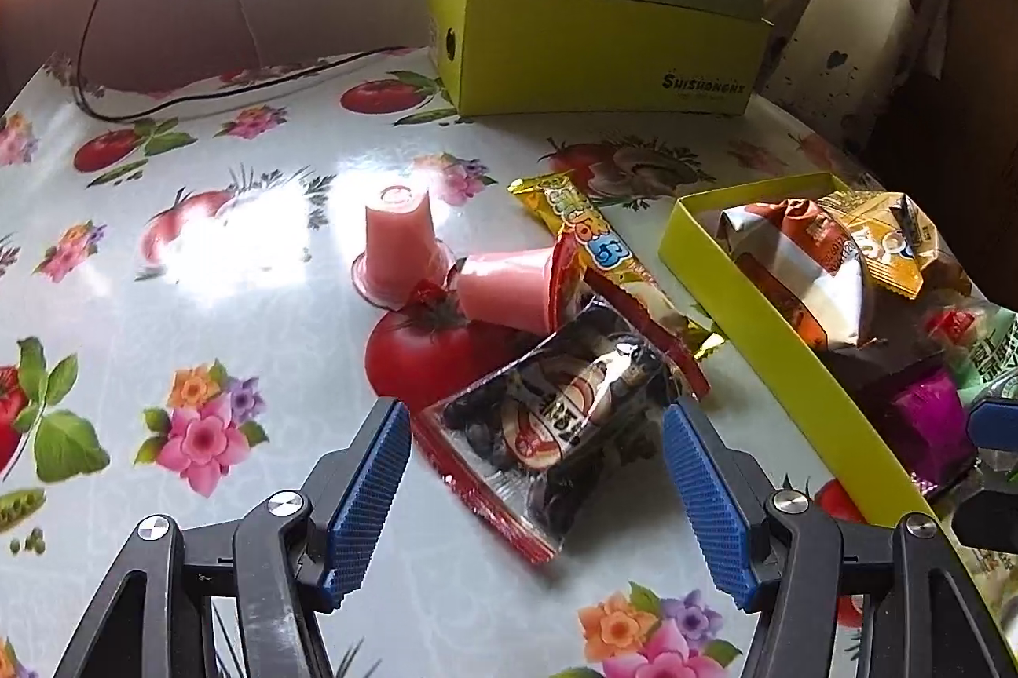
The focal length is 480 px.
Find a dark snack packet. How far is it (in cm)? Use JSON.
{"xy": [525, 442], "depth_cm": 15.6}
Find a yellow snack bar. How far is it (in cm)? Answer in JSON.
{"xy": [551, 197], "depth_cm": 23.3}
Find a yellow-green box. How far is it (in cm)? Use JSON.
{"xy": [507, 49], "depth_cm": 30.2}
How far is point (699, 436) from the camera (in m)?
0.098
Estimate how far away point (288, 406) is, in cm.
15.8
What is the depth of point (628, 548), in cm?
13.8
